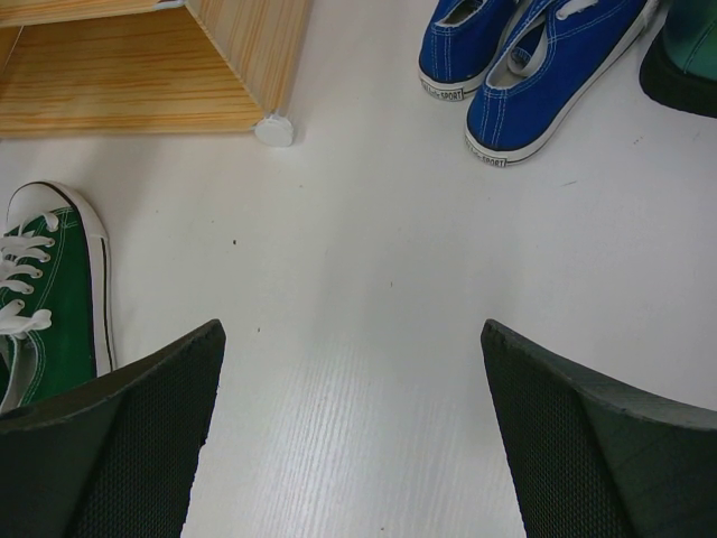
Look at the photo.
Q1. How far left or right of the fingertips is the blue sneaker at <564, 42> (m)?
A1. right: 0.161 meters

Q2. How much farther forward along the gripper's pointing direction is the white round corner connector than the fingertips (m)?
A2. ~0.285 meters

Q3. Is the green sneaker at <56, 333> at a distance of less than 0.17 meters from the tips of the gripper fingers? Return a boolean.
A3. false

Q4. The white round corner connector, left of the hand or right of it?
A4. left

